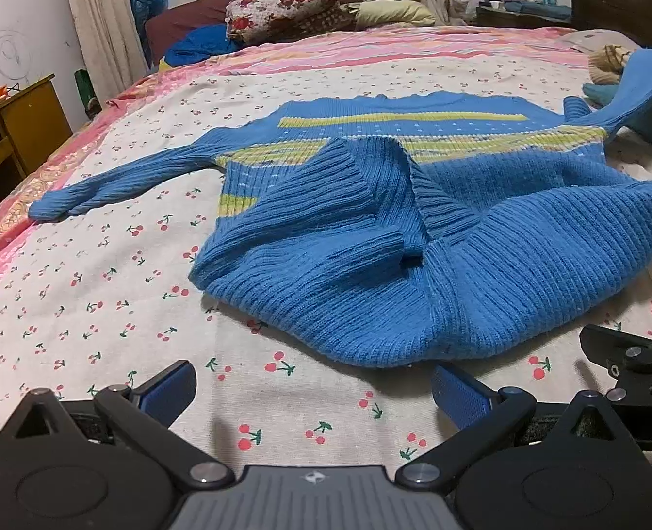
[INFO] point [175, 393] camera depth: 12 centimetres
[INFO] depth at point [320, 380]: 18 centimetres
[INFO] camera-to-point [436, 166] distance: 25 centimetres
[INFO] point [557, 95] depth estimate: 45 centimetres
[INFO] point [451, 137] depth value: 32 centimetres
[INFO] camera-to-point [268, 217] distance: 22 centimetres
